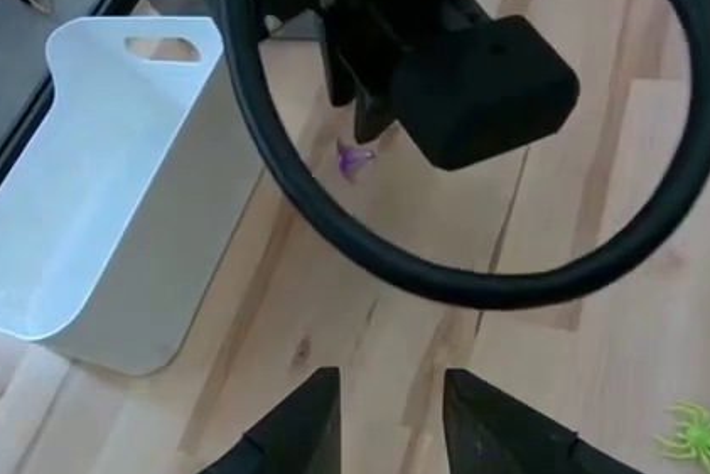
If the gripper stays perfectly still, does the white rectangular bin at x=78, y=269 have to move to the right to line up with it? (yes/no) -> Yes.
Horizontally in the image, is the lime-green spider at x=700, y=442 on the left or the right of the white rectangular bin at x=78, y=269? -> Right.
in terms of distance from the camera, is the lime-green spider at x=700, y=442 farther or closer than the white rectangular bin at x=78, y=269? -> Closer.
